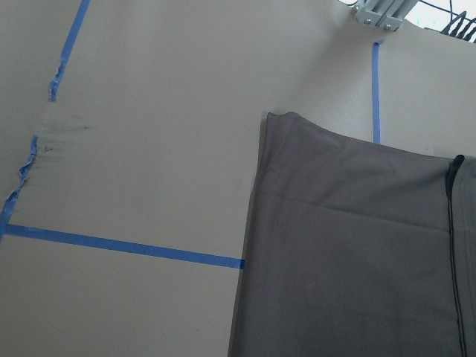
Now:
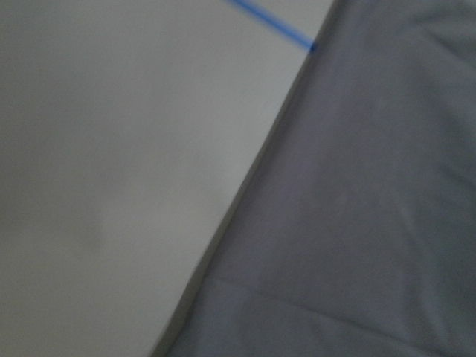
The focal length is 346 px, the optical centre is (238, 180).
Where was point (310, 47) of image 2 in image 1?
[240, 263]
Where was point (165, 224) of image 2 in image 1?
out of view
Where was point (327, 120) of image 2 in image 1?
[272, 319]
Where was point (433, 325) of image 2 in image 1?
out of view
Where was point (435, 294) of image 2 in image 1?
out of view
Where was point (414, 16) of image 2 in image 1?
[315, 195]
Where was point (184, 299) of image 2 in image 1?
out of view
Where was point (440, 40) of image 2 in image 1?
[343, 204]
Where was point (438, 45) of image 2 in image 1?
[343, 209]
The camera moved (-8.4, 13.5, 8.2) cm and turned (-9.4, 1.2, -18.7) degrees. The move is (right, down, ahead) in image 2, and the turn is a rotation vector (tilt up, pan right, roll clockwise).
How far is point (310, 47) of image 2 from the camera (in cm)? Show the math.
In image 1: (240, 263)
Lens distortion: small
Without the rotation = (240, 263) rotated by (9.4, -1.2, 18.7) degrees = (216, 201)
Shift in y = 201 - 47 = 154 px
Pixels from centre = 201 - 180 = 21 px
Depth = (focal length * move down - pixels from centre * move ahead) / shift = (346 * 13.5 - 21 * 8.2) / 154 = (4671 - 172.2) / 154 = 4498.8 / 154 = 29.2 cm
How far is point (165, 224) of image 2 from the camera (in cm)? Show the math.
In image 1: out of view, so can't triangulate
Depth: about 24.3 cm
